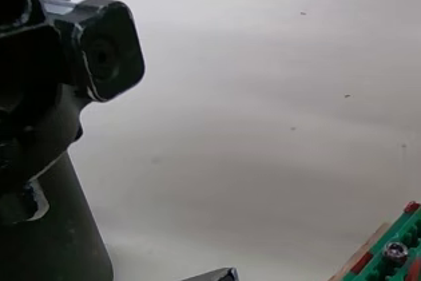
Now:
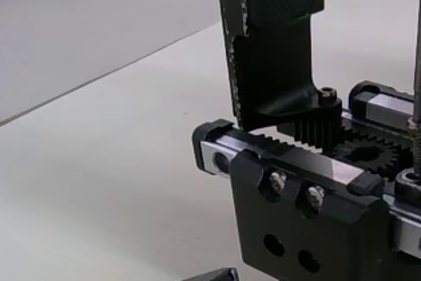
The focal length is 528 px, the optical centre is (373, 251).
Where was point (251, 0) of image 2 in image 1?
out of view
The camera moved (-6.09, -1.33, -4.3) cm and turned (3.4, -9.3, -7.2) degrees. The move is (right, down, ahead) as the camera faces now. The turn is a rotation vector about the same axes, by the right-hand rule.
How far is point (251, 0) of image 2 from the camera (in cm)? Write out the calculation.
Same point in image 1: out of view, so can't triangulate
Estimated depth ≈ 10.9 cm
